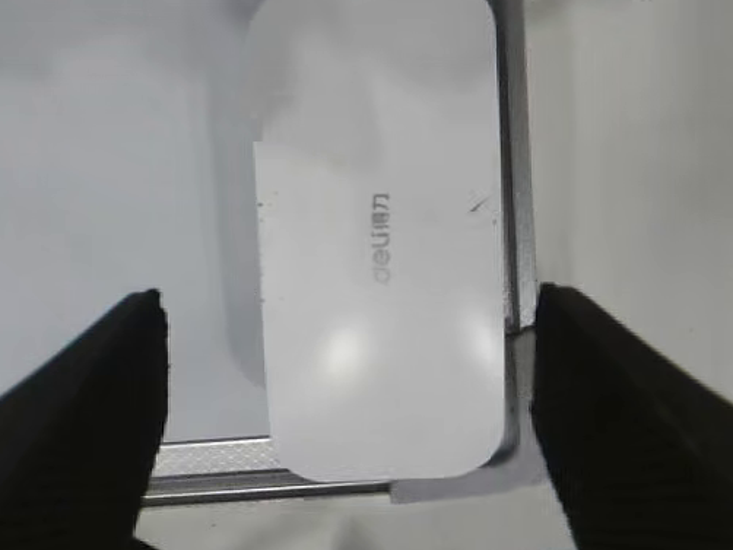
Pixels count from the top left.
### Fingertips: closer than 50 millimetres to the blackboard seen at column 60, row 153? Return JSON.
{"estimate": false}

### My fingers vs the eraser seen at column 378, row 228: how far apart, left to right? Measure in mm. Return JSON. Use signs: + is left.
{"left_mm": -9}

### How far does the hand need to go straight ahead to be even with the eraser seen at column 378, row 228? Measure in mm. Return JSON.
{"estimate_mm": 56}

